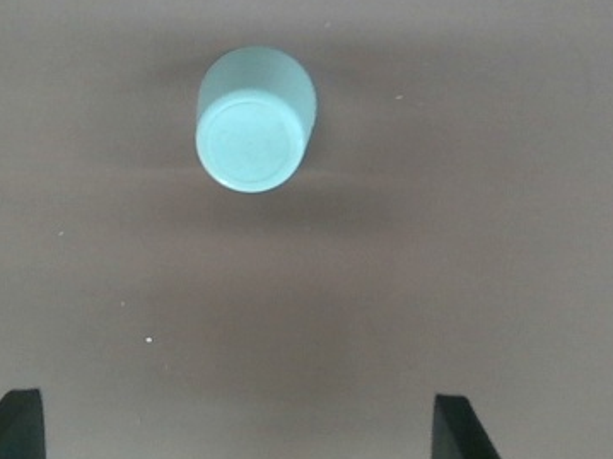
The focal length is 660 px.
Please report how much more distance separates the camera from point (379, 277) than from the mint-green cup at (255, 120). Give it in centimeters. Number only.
13.3
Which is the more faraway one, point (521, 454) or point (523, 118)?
point (521, 454)
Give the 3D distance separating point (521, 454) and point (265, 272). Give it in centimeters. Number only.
25.4
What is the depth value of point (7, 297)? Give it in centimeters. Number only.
46.6
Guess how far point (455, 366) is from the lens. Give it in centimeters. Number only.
49.7
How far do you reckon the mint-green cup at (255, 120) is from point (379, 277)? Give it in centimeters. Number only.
17.7
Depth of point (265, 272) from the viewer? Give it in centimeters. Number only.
46.2
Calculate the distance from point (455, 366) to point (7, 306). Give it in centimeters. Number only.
32.6
